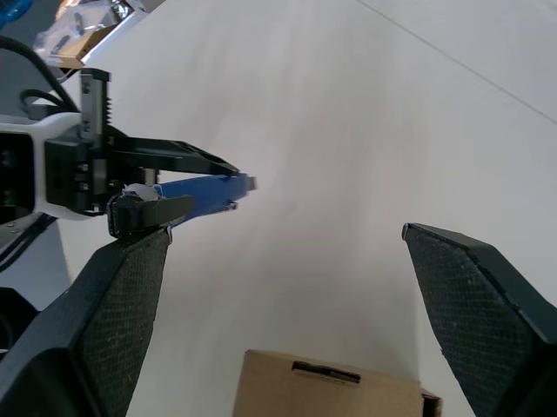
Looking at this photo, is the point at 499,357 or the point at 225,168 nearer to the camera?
the point at 499,357

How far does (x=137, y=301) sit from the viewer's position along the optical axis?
7.6 cm

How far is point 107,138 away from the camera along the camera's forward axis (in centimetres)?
17.1

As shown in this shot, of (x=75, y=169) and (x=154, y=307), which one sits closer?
(x=154, y=307)

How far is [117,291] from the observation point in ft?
0.215

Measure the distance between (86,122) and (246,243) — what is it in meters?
0.142

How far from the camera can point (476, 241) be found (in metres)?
0.076

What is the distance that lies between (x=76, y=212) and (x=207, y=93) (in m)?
0.229

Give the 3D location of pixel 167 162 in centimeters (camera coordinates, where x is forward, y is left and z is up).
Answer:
(16.7, 5.1, 2.1)

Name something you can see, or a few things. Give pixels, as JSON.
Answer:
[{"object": "box", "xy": [331, 391]}]

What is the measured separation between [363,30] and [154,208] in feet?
0.987

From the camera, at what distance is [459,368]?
0.074m

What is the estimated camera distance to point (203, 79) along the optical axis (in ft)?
1.228

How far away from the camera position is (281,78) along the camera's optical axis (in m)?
0.333

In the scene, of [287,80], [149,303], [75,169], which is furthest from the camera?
[287,80]

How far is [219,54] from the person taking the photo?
384mm

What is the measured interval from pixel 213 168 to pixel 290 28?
26.2 centimetres

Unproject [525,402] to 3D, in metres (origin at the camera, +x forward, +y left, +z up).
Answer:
(0.058, -0.043, -0.034)
